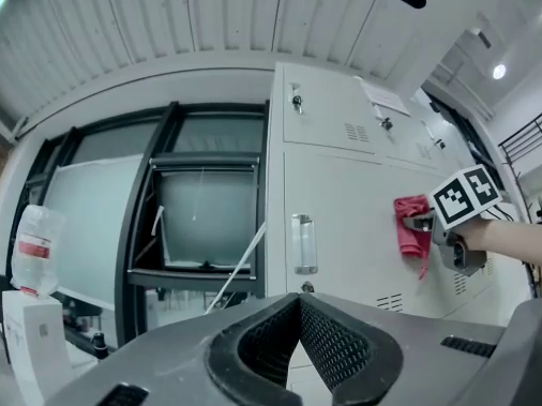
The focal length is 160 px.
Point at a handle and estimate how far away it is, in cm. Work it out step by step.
Location: (301, 224)
Edges: (301, 215), (306, 273)
Apparent span = sqrt((306 - 301)^2 + (273 - 215)^2) = 58 px
Real span: about 10.6 cm
Distance = focal length * real span / apparent span = 160 * 10.6 / 58 = 29.2 cm
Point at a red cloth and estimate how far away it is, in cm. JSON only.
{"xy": [415, 242], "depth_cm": 29.0}
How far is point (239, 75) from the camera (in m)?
1.103
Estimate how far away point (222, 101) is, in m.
1.280
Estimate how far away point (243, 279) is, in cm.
86.5
